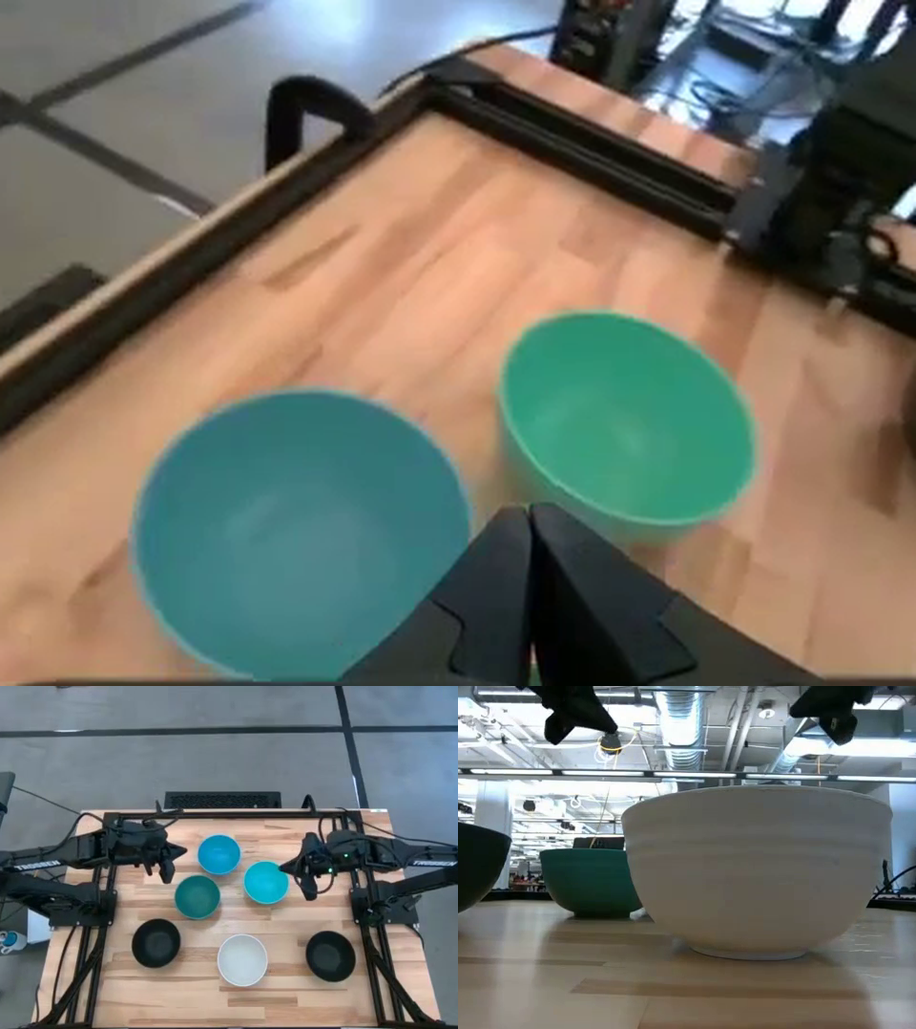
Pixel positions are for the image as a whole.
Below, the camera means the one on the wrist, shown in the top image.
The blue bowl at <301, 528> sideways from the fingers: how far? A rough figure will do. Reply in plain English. 4 in left, roughly.
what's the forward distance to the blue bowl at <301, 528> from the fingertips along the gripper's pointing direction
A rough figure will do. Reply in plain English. Still 10 in.
